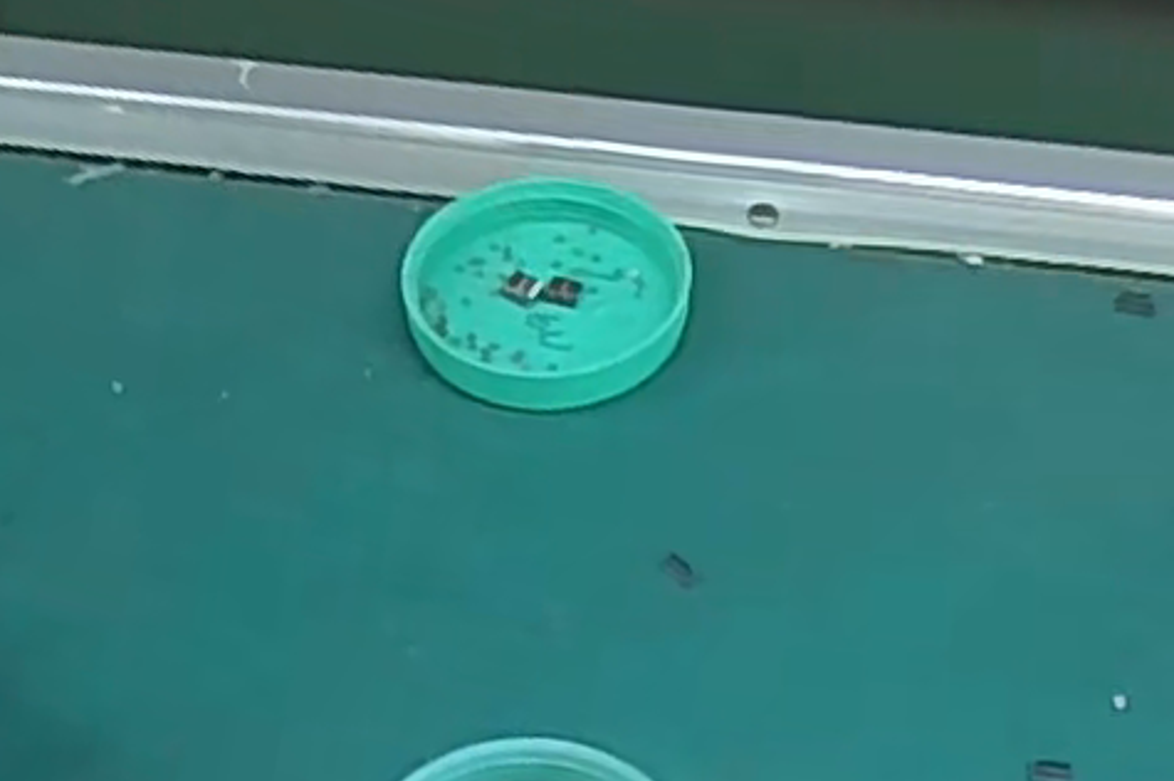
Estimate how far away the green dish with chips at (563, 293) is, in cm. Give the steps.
Edges: (398, 282), (693, 282)
Physical size ≈ 7.1 cm
Size in pixels = 693 - 398 = 295 px
Focal length ≈ 1590 px
Distance from the camera = focal length * physical size / size in pixels = 1590 * 7.1 / 295 = 38.3 cm
